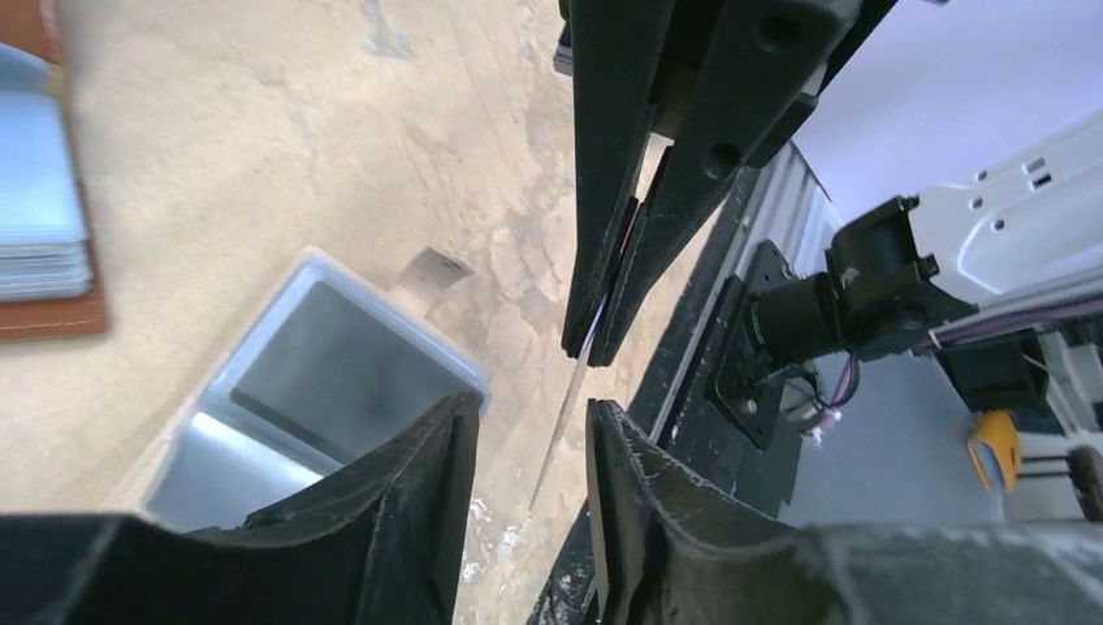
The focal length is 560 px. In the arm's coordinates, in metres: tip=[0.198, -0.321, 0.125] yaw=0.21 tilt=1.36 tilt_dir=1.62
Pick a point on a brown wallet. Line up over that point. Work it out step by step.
Brown wallet: at (47, 318)
Where the gripper would land: (366, 474)
Offset right in the picture ≈ -0.114 m
Offset up in the picture ≈ 0.032 m
Picture right, in the arm's axes = (cos(yaw), sin(yaw)) = (cos(0.21), sin(0.21)) = (0.978, 0.208)
Picture up, in the arm's axes = (-sin(yaw), cos(yaw)) = (-0.208, 0.978)
Move = offset right × picture right + offset up × picture up = -0.114 × (0.978, 0.208) + 0.032 × (-0.208, 0.978) = (-0.118, 0.008) m
Target = tip + move = (0.198, -0.321) + (-0.118, 0.008) = (0.080, -0.313) m
Length of the move = √((-0.118)² + 0.008²) = 0.118 m
Lined up before the move (within 0.02 m)? 0.118 ≥ 0.02, so no
